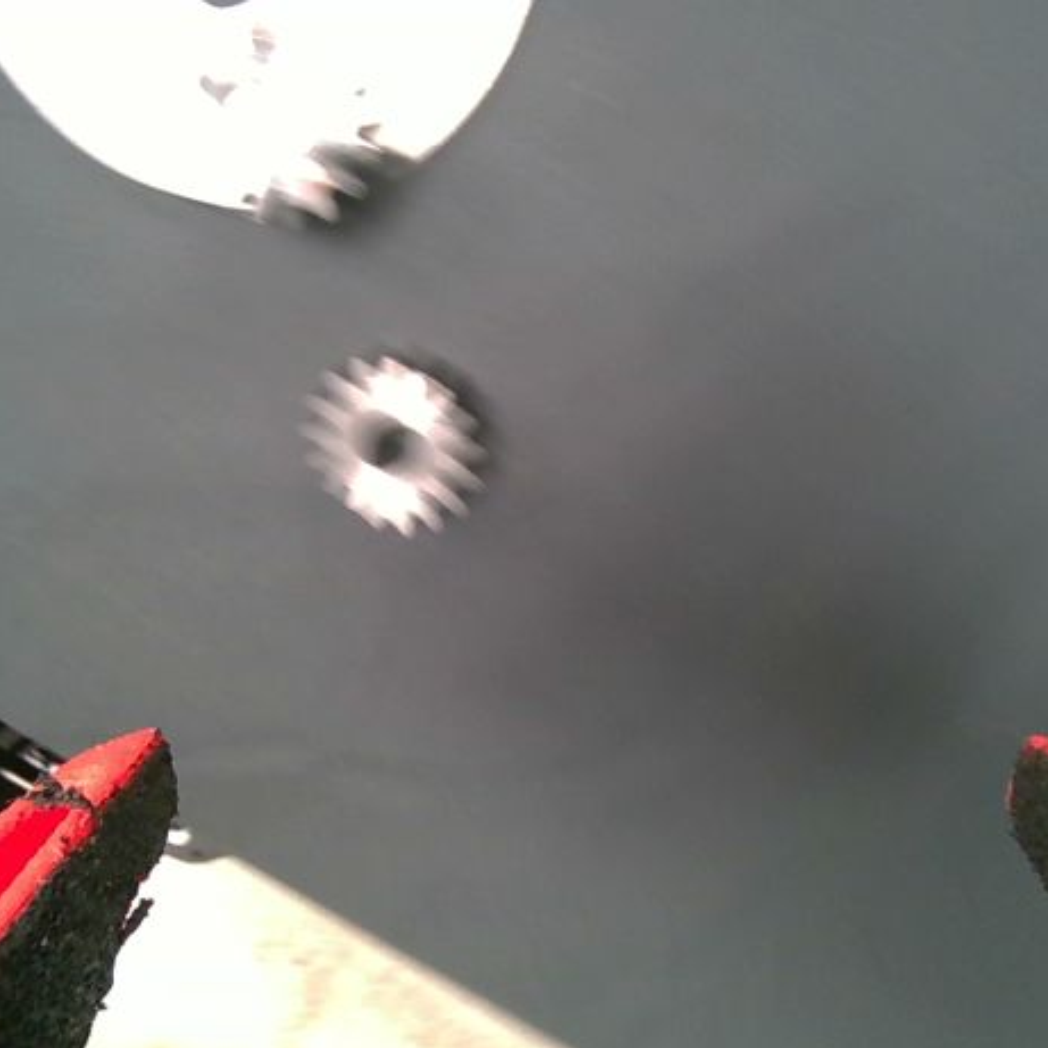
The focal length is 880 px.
### What width must the gripper clear to close on the smaller gear at (398, 453)? Measure in mm. Number only.
52

